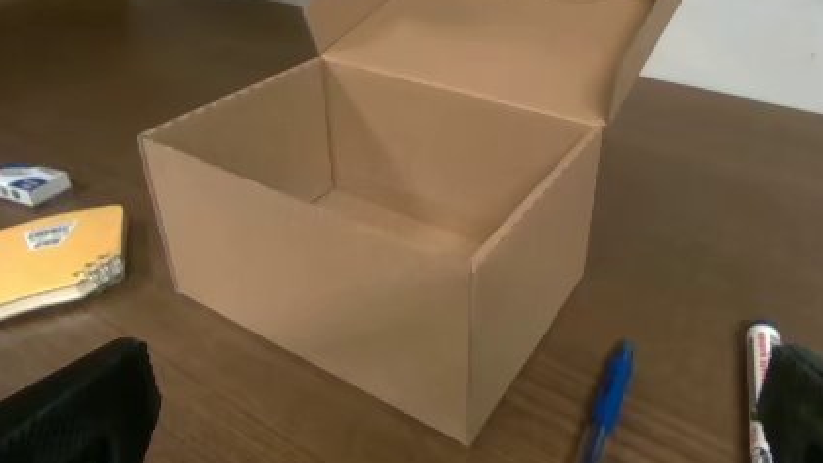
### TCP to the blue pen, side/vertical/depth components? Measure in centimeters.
6.6 cm right / 15.9 cm down / 14.0 cm forward

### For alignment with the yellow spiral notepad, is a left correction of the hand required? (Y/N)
Y

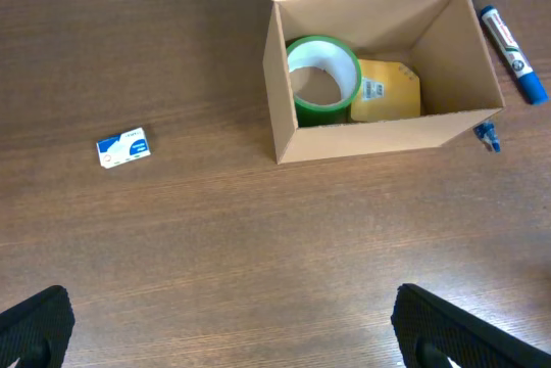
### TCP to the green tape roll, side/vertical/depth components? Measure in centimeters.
9.2 cm right / 4.3 cm up / 32.9 cm forward

